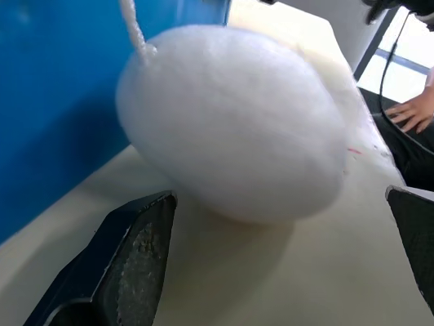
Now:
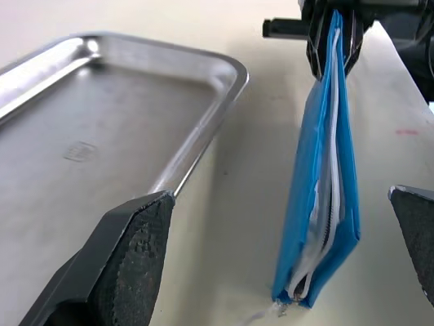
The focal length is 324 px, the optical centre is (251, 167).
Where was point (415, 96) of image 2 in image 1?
[364, 117]
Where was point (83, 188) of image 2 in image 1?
out of view
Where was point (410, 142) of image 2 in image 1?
[348, 158]
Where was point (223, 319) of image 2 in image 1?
out of view
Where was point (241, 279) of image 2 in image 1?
out of view
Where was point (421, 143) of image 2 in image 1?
[362, 163]
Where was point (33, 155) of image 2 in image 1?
out of view
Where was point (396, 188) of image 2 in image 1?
on the gripper
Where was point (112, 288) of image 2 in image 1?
on the gripper
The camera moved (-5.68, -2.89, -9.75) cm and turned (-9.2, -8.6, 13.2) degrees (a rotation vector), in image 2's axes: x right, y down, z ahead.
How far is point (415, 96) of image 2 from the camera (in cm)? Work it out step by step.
Match in image 1: (364, 117)
Lens distortion: small
Corrected for the turn = (364, 117) rotated by (9.2, 8.6, -13.2) degrees = (406, 23)
Shift in y = 23 - 96 = -73 px
Pixels from centre = 23 - 167 = -144 px
Depth = (focal length * move down - pixels from centre * move ahead) / shift = (324 * (-2.89) - (-144) * (-9.75)) / (-73) = (-936.36 - 1404) / (-73) = -2340.36 / (-73) = 32.1 cm
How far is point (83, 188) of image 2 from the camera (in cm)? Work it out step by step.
Match in image 1: out of view, so can't triangulate
Depth by eye ~ 22.5 cm
